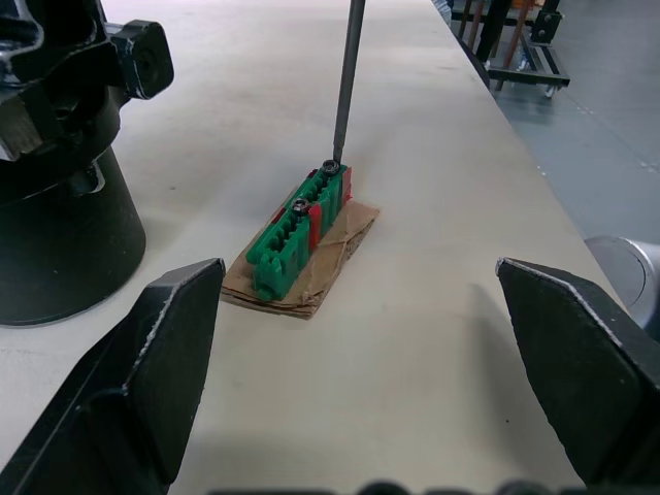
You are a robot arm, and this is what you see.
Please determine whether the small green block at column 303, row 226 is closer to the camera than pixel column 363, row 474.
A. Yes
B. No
B. No

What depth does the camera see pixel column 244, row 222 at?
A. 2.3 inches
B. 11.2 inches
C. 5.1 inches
C. 5.1 inches

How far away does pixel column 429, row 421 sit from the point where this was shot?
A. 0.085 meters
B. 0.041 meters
A. 0.085 meters

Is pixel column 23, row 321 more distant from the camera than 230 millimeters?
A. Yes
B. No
B. No

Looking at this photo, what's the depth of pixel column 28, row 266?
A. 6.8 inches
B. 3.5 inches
B. 3.5 inches

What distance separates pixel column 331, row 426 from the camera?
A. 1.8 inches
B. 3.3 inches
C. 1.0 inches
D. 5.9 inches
B. 3.3 inches

